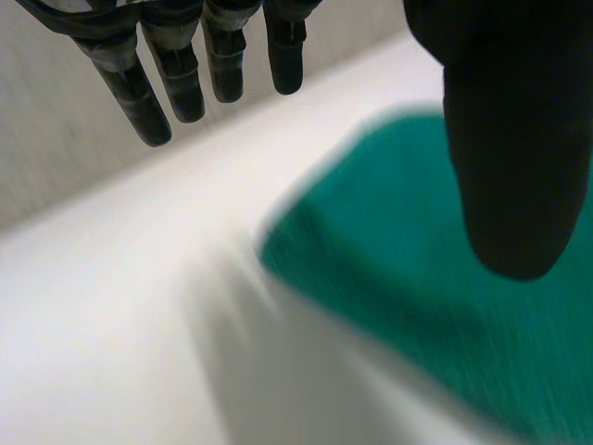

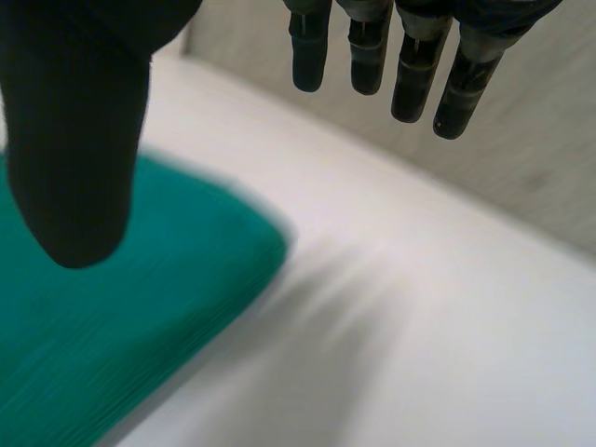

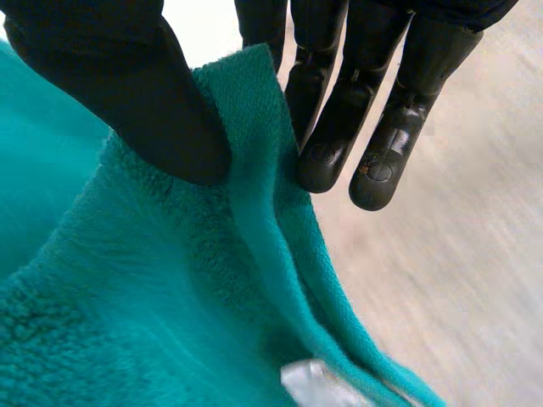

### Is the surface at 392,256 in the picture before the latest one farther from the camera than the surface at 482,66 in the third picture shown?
no

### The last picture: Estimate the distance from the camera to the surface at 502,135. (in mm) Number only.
545

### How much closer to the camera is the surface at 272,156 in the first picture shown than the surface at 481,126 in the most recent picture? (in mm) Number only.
80

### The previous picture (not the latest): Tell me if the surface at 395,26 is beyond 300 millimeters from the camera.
yes

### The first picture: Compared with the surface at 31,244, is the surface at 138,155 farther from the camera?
yes

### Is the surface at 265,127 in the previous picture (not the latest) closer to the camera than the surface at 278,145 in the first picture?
no

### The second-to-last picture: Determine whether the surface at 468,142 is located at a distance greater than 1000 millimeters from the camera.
no

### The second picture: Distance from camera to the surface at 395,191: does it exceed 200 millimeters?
yes

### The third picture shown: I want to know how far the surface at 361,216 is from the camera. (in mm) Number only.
626

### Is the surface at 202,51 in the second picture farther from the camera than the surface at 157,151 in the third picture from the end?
yes

